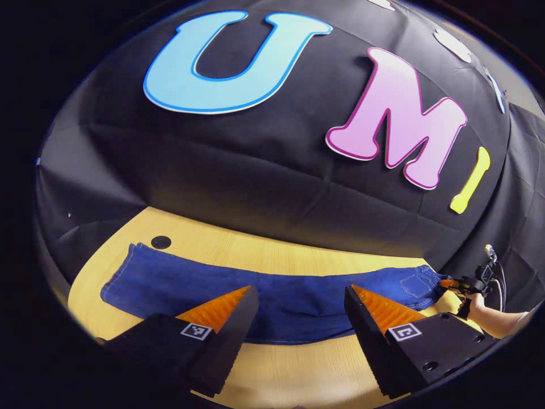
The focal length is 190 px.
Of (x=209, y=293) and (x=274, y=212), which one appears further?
(x=274, y=212)

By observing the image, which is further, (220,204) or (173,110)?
(220,204)

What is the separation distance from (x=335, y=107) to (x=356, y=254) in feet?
1.528

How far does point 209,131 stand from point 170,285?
34.3 centimetres

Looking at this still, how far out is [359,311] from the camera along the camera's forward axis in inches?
3.76

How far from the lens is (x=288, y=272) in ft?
1.326

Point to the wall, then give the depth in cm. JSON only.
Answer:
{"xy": [258, 170], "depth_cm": 36.1}

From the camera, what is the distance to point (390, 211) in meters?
0.382

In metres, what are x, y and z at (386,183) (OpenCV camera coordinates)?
(0.250, -0.054, 0.342)

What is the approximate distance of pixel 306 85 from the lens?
246 millimetres

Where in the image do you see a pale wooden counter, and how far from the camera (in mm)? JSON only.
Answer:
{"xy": [292, 255], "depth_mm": 465}

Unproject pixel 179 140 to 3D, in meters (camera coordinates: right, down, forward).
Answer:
(-0.197, -0.147, 0.318)

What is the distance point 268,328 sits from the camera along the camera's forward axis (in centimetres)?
24.6

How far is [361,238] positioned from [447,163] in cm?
33.6

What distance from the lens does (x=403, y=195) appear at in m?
0.348

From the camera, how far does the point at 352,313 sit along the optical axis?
0.348 ft

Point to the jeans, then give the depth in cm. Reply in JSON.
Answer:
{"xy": [281, 295], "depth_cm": 32.5}

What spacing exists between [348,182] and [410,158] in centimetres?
15.7

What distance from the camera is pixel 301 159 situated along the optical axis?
1.110ft

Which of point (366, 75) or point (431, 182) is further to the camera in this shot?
point (431, 182)
